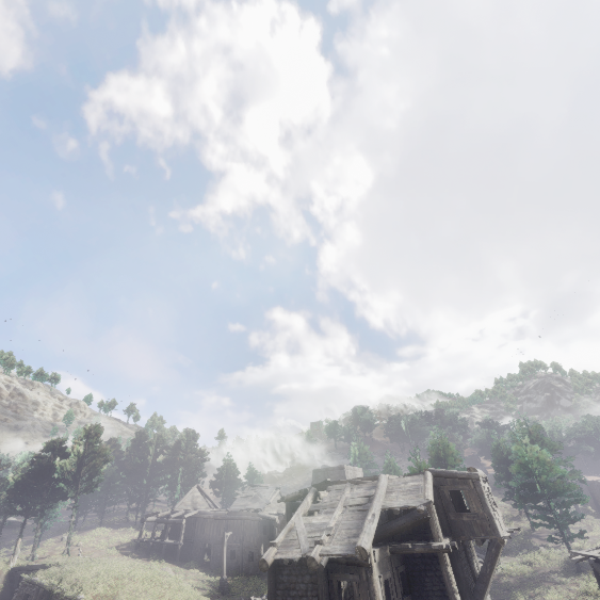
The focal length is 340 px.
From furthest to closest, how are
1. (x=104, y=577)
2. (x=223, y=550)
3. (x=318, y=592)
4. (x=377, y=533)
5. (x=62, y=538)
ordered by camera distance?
(x=62, y=538) → (x=223, y=550) → (x=104, y=577) → (x=377, y=533) → (x=318, y=592)

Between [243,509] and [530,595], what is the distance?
95.3 ft

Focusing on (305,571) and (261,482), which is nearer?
(305,571)

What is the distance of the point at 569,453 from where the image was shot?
2897 inches

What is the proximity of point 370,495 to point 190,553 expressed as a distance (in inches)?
1386

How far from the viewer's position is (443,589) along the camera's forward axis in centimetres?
1643

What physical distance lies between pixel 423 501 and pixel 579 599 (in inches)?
668

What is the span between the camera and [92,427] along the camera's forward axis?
4356 cm

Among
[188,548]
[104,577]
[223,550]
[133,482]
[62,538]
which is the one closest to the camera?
[104,577]

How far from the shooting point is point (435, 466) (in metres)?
37.2

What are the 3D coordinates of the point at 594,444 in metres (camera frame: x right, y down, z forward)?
(62.17, 31.31, 75.61)

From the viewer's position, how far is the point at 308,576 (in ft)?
49.5

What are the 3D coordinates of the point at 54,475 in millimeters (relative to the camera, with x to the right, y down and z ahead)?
(-27860, 20125, 37122)

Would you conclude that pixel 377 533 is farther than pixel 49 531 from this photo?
No

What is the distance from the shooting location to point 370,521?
51.5ft

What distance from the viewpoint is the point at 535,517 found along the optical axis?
96.6 ft

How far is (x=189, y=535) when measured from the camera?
4208cm

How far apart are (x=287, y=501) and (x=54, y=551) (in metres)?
37.3

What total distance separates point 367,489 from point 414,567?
12.8 ft

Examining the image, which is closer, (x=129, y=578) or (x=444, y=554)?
(x=444, y=554)

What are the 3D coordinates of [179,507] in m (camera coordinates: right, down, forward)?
(-16.94, 29.19, 46.48)

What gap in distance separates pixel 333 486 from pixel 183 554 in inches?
1308

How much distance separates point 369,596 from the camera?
45.4ft
